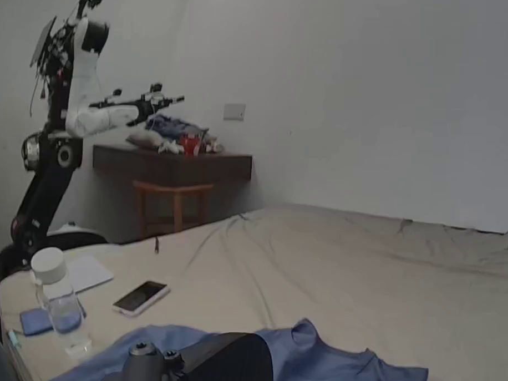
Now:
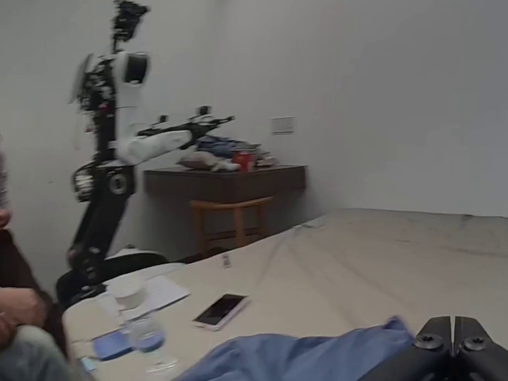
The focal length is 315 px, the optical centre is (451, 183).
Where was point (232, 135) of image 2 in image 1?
[183, 116]
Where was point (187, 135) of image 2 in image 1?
[135, 112]
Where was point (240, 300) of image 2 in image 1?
[161, 288]
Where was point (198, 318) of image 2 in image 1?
[118, 303]
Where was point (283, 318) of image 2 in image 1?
[198, 310]
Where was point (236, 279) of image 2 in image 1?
[162, 266]
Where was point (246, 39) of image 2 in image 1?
[210, 19]
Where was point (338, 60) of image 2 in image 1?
[295, 50]
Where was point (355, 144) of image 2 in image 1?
[303, 138]
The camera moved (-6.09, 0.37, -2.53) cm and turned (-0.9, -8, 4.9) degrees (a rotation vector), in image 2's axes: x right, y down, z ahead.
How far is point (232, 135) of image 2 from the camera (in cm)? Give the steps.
Match in image 1: (183, 116)
Lens distortion: too large to triangulate
Depth by eye ≈ 182.9 cm
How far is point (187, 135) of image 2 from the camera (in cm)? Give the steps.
Match in image 1: (135, 112)
Lens distortion: too large to triangulate
Depth by eye ≈ 102.1 cm
